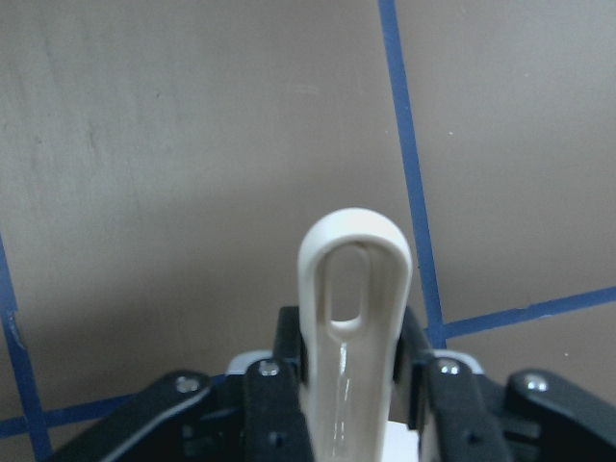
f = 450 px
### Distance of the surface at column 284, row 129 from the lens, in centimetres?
25.6 centimetres

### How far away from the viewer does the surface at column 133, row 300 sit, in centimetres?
24.9 centimetres

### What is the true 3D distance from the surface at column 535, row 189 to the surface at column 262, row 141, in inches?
6.6 inches

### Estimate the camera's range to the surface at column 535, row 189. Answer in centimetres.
27.3 centimetres

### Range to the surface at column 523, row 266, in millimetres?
273 millimetres

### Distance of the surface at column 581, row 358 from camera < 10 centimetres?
no

